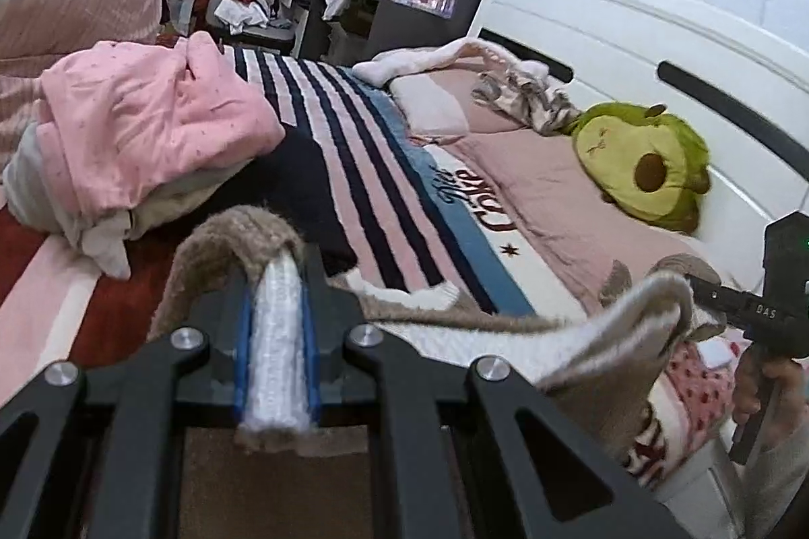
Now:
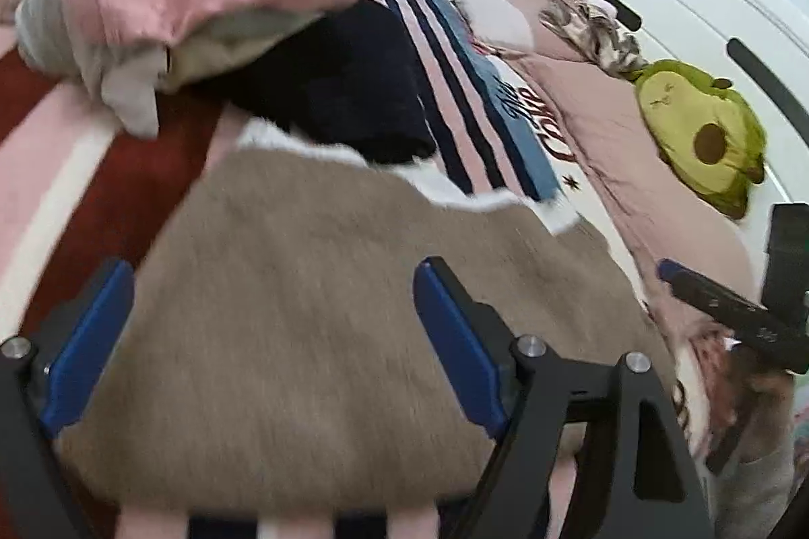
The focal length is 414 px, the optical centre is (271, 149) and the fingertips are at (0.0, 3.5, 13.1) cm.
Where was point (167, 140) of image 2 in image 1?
[137, 276]
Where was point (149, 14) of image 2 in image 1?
[111, 187]
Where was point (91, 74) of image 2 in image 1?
[72, 234]
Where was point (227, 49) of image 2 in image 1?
[177, 202]
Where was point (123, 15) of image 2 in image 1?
[91, 190]
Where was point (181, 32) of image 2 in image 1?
[137, 198]
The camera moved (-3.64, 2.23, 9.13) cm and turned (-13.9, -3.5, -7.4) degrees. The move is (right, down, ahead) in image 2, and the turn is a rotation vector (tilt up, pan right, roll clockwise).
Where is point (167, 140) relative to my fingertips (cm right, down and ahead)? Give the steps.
Same point in image 1: (137, 276)
Lens distortion: too large to triangulate
Estimated depth: about 31.6 cm
Right of the camera: about -8.1 cm
Down from the camera: about -0.7 cm
Offset = (right, down, depth) - fingertips = (-8.1, -0.7, 31.6) - (0.0, 3.5, 13.1) = (-8.1, -4.2, 18.5) cm
Between the fingers? no
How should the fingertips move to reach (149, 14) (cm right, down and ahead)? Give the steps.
Same point in image 1: (111, 187)
Lens distortion: too large to triangulate
Estimated depth: about 26.8 cm
Right of the camera: about -8.5 cm
Down from the camera: about -9.4 cm
Offset = (right, down, depth) - fingertips = (-8.5, -9.4, 26.8) - (0.0, 3.5, 13.1) = (-8.5, -12.9, 13.7) cm
Between the fingers? no
